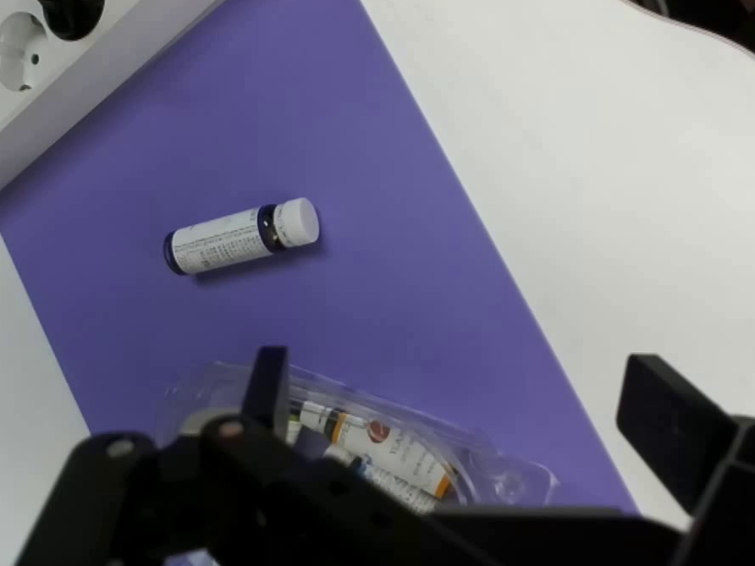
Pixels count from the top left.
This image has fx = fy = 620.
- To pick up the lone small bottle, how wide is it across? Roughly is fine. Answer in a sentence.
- That'd be about 24 mm.
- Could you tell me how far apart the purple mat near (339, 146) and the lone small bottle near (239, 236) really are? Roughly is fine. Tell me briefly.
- ~65 mm
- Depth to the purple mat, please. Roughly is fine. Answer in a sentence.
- It's roughly 300 mm from the lens.
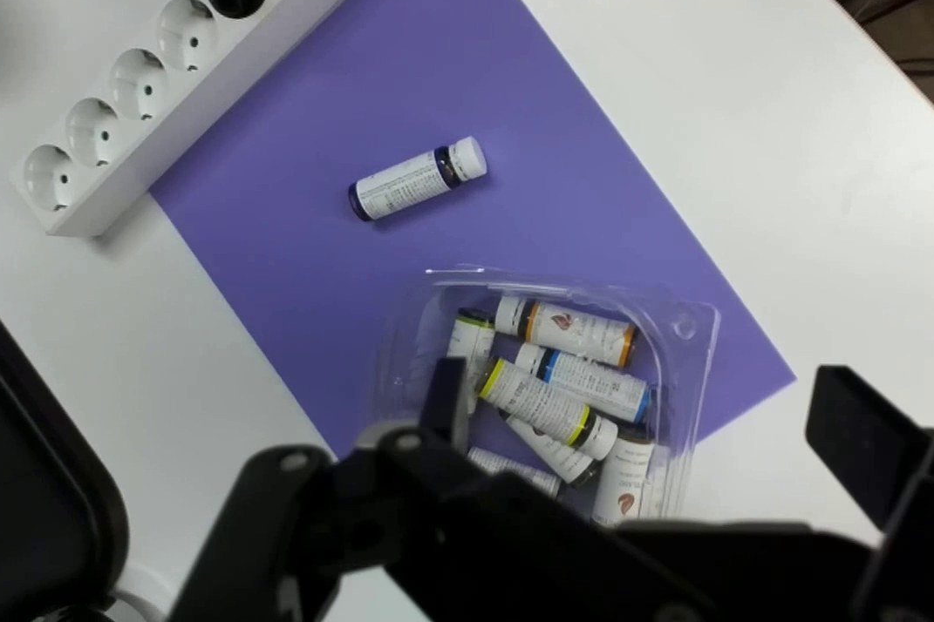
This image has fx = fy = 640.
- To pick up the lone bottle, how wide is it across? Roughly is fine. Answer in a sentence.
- That'd be about 24 mm.
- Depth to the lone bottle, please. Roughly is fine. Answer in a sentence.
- It's roughly 354 mm from the lens.
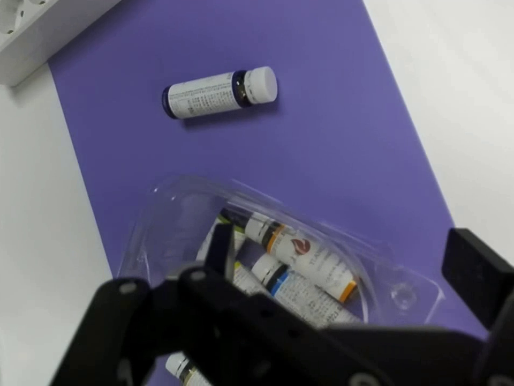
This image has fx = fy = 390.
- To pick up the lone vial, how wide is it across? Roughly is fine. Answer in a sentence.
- That'd be about 24 mm.
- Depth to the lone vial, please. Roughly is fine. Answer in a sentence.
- It's roughly 254 mm from the lens.
